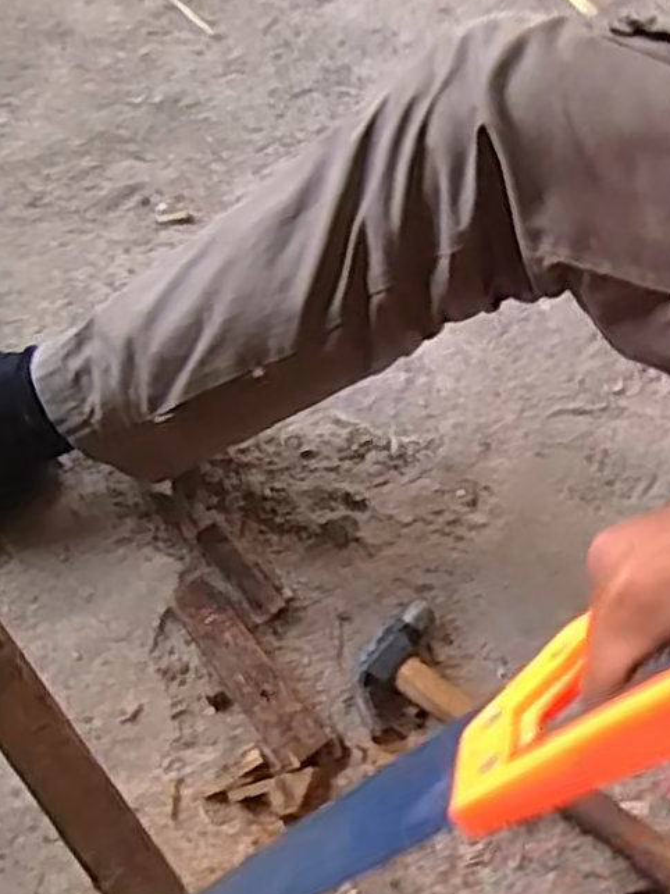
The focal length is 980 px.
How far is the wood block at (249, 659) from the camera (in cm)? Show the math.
Edge pixels: (181, 574), (317, 763)
True span ≈ 15.8 cm
Span in the image = √((317 - 181)² + (763 - 574)²) = 233 px
Distance = focal length · true span / span in the image = 980 · 15.8 / 233 = 66.5 cm
